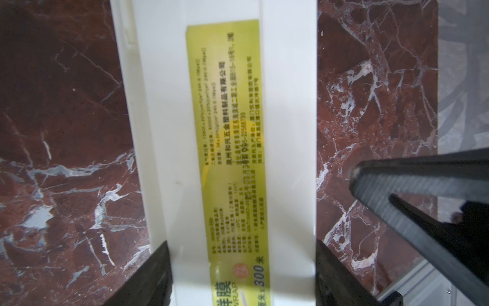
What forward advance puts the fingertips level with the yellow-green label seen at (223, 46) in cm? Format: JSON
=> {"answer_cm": 1.7}
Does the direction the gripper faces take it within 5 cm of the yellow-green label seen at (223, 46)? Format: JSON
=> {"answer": false}
